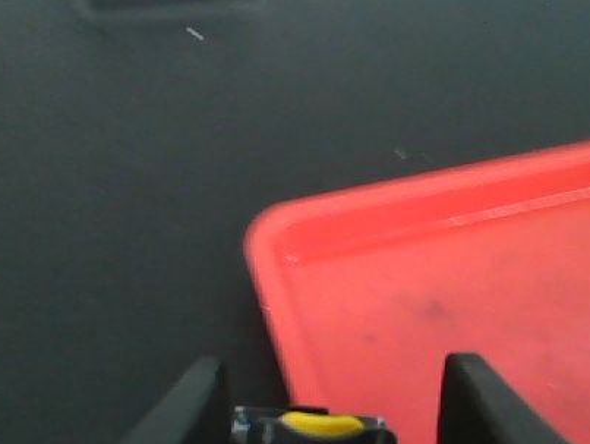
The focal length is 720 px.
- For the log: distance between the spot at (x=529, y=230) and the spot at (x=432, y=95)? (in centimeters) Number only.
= 15.4
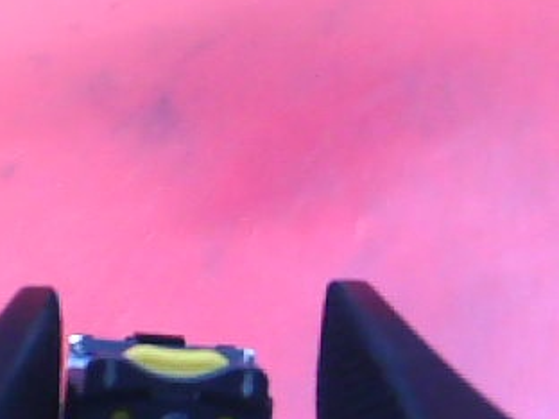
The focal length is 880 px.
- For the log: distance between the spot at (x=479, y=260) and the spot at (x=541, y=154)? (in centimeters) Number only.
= 4.2
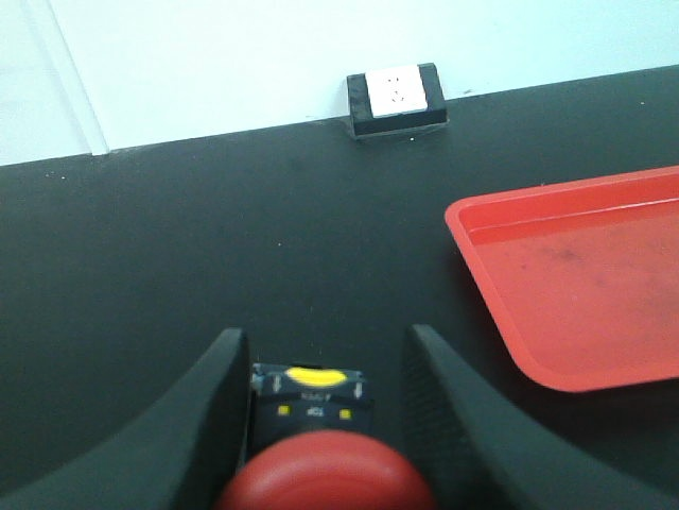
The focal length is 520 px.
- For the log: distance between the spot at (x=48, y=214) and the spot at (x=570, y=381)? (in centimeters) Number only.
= 70.5
